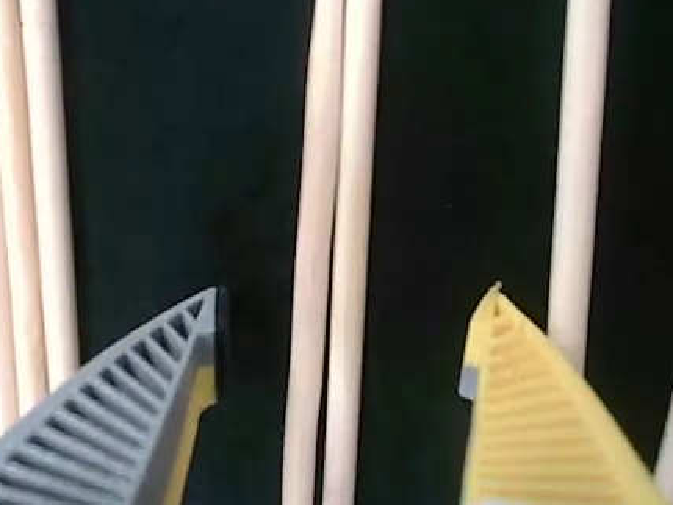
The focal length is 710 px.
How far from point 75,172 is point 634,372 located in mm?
111

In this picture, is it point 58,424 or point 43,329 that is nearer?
point 58,424

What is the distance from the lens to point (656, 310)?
0.13m

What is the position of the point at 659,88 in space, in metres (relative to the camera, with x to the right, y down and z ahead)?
(0.052, -0.027, 0.121)

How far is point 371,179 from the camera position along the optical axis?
130 mm

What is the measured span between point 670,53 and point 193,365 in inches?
3.59

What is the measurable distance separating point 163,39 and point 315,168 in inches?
1.46

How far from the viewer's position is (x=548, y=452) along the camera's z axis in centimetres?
9.6

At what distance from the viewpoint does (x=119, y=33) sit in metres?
0.13

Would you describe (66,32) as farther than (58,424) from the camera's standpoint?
Yes

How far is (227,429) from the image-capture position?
15.2cm

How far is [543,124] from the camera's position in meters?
0.13

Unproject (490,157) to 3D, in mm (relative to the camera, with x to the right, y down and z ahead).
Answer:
(27, -17, 128)

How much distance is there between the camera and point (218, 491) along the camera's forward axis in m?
0.16

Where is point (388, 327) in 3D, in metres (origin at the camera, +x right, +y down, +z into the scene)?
(0.010, 0.014, 0.140)

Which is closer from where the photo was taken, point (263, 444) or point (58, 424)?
point (58, 424)

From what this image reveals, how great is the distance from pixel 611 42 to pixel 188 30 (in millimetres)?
72

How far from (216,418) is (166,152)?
0.188 ft

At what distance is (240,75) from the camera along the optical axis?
5.06 inches

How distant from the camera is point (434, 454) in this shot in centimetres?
14.7

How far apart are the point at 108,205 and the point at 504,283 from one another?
0.08m
